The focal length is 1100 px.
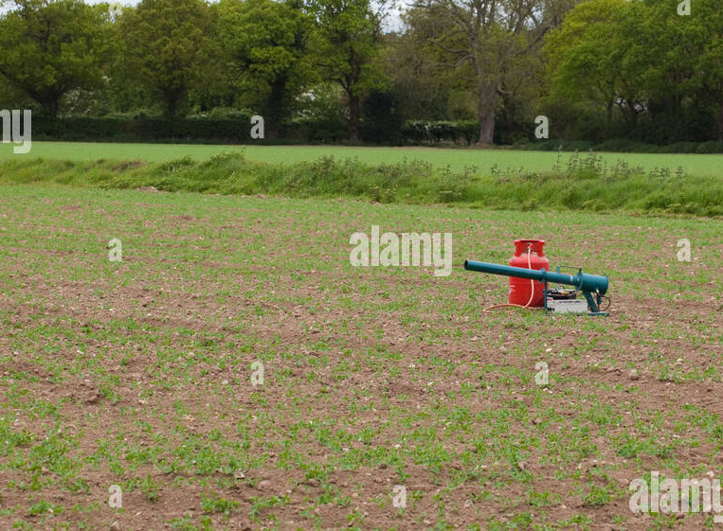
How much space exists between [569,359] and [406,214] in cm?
1557

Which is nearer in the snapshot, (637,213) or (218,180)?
(637,213)

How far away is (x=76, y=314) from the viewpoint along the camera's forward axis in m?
13.3

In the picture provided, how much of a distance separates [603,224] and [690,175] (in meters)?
6.93

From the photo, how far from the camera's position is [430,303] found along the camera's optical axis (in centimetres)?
1425

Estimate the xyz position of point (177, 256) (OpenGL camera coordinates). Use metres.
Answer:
(-3.05, 0.14, -18.41)

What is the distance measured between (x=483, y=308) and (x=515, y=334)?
5.20 feet

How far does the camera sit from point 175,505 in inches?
280

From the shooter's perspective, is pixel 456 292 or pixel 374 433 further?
pixel 456 292

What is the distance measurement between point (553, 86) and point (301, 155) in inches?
1204

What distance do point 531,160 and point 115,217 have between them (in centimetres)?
2931

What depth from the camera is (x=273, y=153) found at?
169 feet

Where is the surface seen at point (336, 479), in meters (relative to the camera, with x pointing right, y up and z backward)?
(-0.17, -1.48, -7.59)

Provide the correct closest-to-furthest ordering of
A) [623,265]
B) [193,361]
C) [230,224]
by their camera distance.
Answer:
[193,361] < [623,265] < [230,224]

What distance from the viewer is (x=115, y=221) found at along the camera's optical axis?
2372cm

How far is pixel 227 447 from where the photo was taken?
8.27 metres

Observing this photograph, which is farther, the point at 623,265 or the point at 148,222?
the point at 148,222

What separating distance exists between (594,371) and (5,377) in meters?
5.61

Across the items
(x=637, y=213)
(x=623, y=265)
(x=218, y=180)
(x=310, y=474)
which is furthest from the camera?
(x=218, y=180)

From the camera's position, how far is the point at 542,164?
1791 inches

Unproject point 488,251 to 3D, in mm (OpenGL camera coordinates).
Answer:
(2216, 247, -19166)

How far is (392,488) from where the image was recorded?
7.36 m

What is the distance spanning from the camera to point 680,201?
91.1ft
